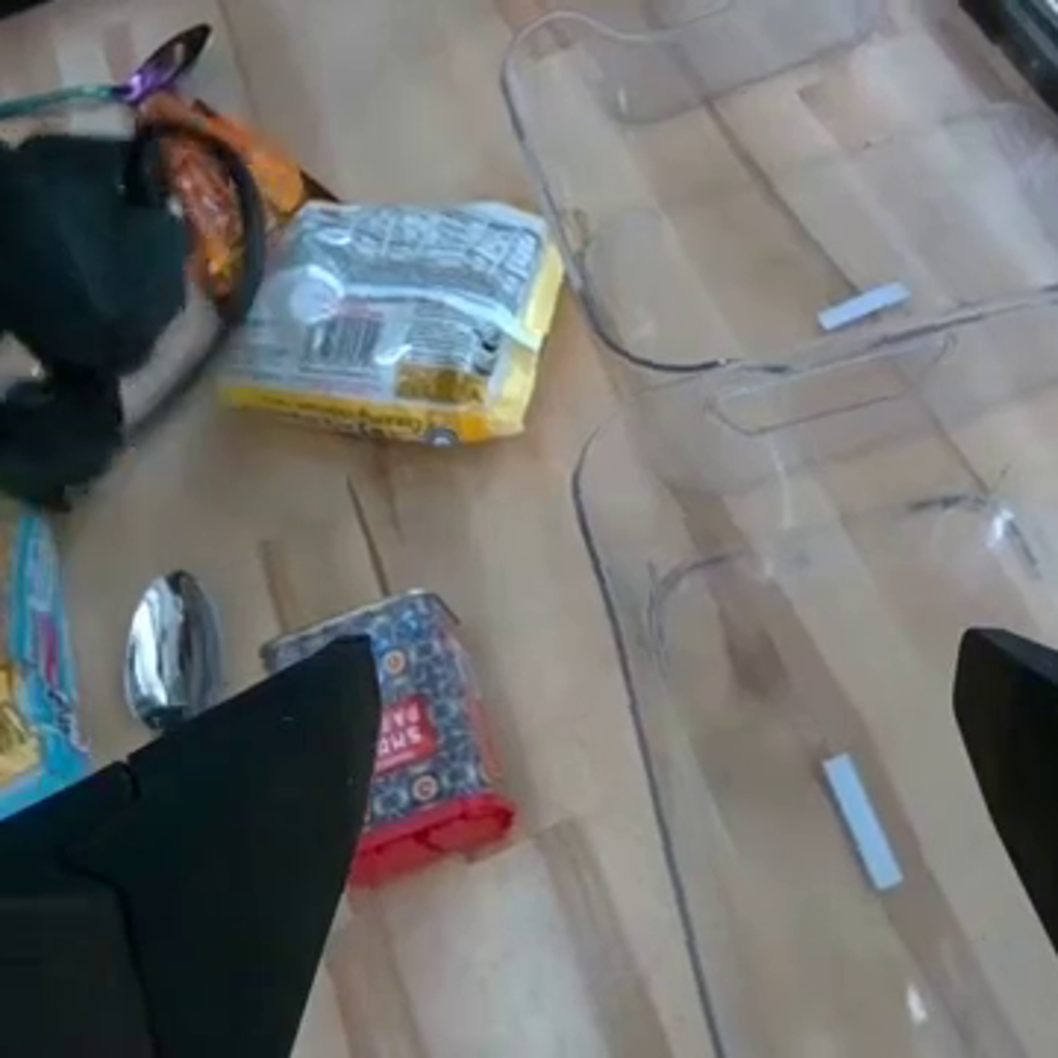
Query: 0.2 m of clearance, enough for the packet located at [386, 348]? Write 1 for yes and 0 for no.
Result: 1
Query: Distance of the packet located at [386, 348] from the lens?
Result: 37.8 cm
